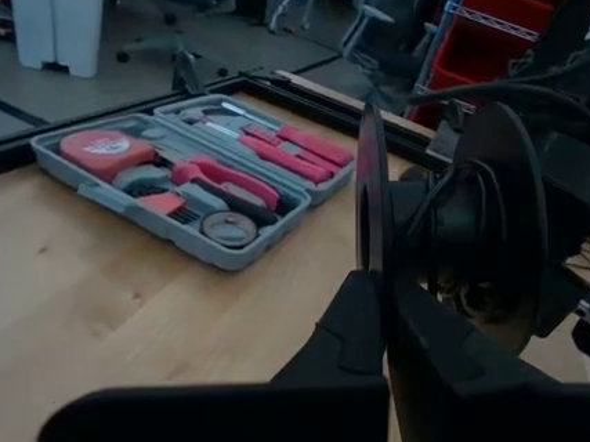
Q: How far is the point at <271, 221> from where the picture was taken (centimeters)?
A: 37.4 centimeters or so.
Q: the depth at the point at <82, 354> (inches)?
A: Around 10.2 inches.
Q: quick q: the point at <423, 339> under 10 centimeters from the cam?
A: Yes.
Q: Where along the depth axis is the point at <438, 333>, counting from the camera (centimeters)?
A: Approximately 7.1 centimeters.
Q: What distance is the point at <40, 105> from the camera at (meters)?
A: It's roughly 2.111 meters from the lens.
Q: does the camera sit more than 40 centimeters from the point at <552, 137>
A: No.
